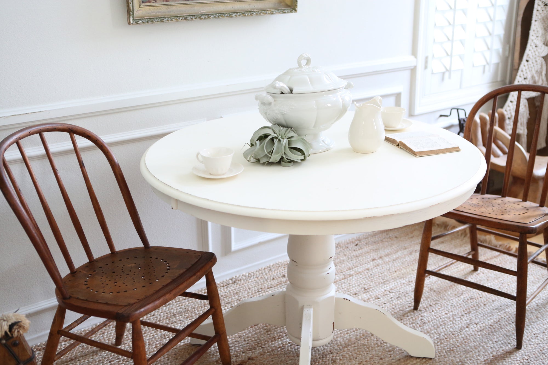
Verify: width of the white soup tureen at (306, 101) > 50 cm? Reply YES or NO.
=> NO
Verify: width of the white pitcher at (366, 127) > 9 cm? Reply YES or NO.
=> YES
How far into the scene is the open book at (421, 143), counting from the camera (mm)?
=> 2376 mm
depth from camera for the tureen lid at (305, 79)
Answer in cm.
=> 225.0 cm
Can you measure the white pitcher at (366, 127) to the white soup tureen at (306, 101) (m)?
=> 0.217 m
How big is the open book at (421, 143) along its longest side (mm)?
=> 249 mm
